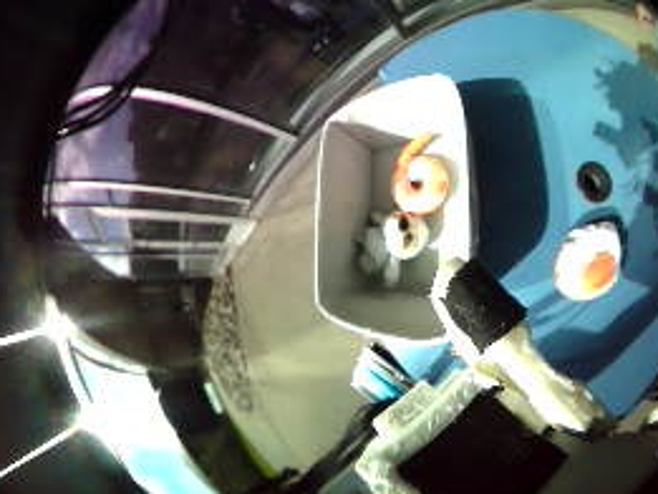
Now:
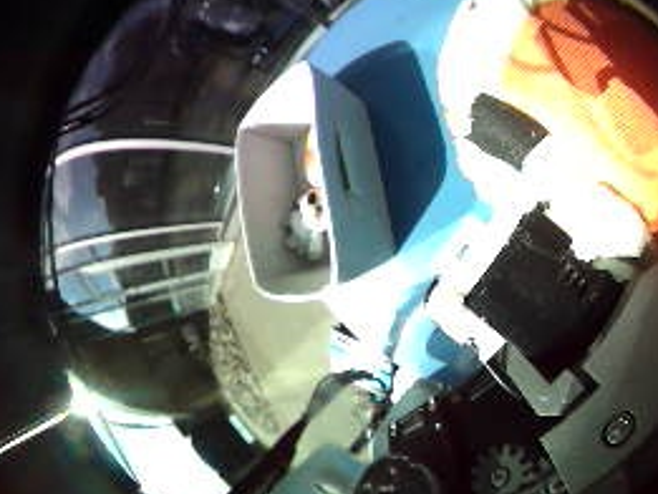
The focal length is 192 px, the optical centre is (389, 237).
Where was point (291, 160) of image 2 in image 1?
[370, 168]
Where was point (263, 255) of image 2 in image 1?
[330, 269]
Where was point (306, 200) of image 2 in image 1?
[396, 223]
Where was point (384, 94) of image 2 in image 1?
[495, 132]
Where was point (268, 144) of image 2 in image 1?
[353, 146]
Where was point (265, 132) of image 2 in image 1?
[356, 132]
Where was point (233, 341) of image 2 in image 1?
[230, 315]
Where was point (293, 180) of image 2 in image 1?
[370, 191]
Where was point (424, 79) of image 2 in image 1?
[538, 134]
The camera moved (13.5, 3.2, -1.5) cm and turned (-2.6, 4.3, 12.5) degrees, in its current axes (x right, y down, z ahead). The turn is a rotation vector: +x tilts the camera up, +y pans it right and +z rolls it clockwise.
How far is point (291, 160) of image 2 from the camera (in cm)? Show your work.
Match in image 1: (370, 168)
Lens distortion: too large to triangulate
Depth: about 42.1 cm
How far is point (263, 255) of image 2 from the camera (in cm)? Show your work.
Match in image 1: (330, 269)
Lens distortion: too large to triangulate
Depth: about 33.6 cm
